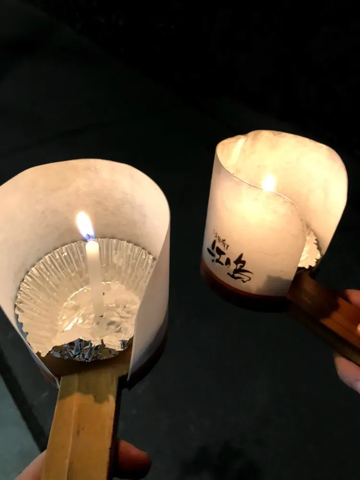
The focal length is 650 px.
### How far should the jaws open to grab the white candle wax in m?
0.006 m

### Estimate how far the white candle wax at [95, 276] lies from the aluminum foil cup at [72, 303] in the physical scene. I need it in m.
0.046 m

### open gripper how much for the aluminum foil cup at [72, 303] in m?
0.086 m

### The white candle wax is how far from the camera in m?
0.338 m

